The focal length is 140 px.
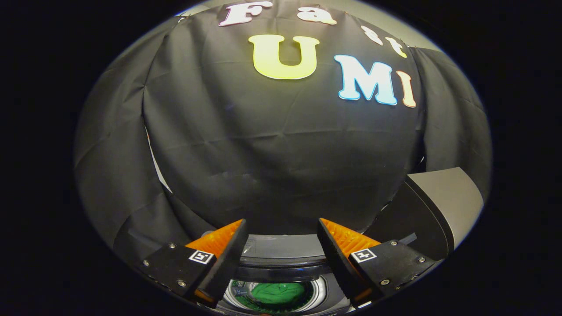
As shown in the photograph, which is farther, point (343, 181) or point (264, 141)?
point (343, 181)

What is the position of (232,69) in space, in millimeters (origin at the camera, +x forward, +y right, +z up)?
(427, -207, 434)

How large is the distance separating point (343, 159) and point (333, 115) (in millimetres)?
257

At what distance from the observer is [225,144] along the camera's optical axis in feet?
1.826

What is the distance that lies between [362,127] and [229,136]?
62.9 cm

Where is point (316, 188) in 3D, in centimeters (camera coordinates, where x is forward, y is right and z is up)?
(71.0, 16.4, -14.3)

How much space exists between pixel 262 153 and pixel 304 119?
0.813 ft

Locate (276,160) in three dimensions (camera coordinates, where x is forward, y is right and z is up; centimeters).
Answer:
(64.2, -3.5, 1.6)

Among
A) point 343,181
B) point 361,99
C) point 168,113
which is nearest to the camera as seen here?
point 168,113

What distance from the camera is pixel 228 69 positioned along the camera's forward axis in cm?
42.0

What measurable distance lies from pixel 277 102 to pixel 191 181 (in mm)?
534

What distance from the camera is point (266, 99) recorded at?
0.524 m

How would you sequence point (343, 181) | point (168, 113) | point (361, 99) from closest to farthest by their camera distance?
point (168, 113) < point (361, 99) < point (343, 181)

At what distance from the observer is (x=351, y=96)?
0.563 meters

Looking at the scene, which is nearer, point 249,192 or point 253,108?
point 253,108

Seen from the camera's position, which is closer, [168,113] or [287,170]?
[168,113]

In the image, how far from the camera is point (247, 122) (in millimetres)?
544

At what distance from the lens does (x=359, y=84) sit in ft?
1.761

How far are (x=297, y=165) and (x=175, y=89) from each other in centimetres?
66.8

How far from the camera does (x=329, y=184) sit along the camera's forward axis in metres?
0.716

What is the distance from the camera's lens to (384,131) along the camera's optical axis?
0.642 m

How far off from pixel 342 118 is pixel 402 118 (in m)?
0.452

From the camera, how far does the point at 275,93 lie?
52.2cm
